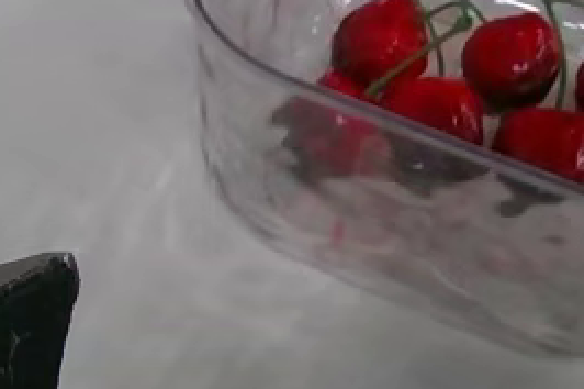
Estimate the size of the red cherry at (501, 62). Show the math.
Physical size ≈ 2.9 cm
Endpoints: (464, 70), (561, 51)
Apparent size = √((561 - 464)² + (70 - 51)²) = 99 px
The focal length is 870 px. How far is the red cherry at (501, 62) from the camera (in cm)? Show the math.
Depth = focal length · physical size / apparent size = 870 · 2.9 / 99 = 25.5 cm
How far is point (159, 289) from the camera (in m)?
0.226
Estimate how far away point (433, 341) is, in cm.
22.3
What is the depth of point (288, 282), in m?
0.230
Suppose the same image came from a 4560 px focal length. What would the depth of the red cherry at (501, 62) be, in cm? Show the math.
Depth = focal length · physical size / apparent size = 4560 · 2.9 / 99 = 133.6 cm
